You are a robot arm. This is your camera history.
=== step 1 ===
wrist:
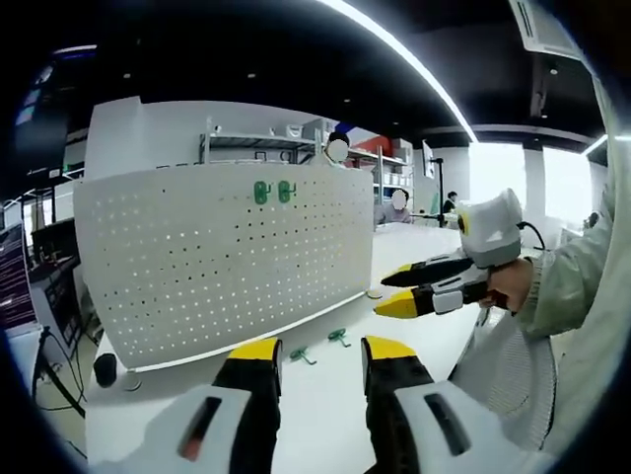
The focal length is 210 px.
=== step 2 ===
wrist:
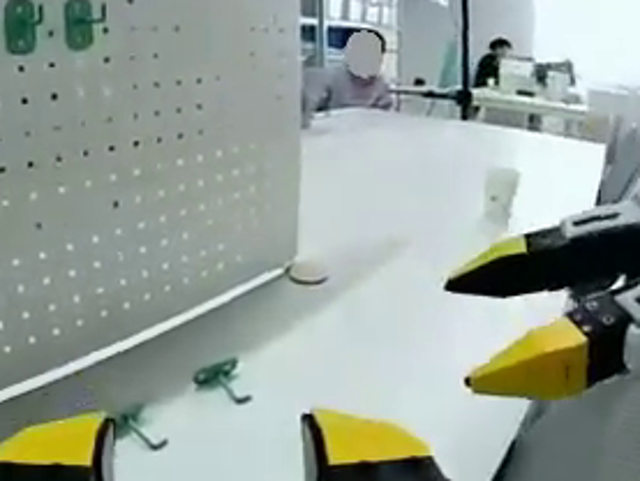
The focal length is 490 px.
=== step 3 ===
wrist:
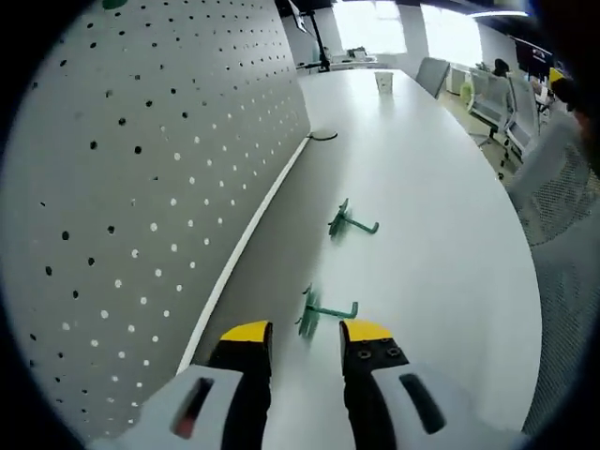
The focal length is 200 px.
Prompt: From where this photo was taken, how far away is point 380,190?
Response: 0.23 meters

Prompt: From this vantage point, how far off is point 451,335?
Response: 0.11 meters

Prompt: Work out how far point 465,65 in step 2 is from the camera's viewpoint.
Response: 2.17 meters

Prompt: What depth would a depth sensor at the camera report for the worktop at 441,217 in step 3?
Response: 0.18 meters

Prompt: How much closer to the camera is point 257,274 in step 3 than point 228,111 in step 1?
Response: 2.17 meters

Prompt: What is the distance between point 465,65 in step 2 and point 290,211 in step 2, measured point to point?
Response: 1.89 meters

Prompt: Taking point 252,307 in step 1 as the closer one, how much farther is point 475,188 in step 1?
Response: 3.87 meters

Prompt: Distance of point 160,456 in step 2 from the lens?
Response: 0.33 meters

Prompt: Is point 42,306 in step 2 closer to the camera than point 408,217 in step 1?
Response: Yes

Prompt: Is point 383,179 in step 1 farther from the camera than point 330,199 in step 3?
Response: Yes

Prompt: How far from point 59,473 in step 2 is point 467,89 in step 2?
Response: 2.39 meters

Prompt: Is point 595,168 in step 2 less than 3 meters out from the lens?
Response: Yes

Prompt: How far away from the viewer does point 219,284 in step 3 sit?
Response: 0.19 meters

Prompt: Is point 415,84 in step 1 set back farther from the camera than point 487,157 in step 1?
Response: No

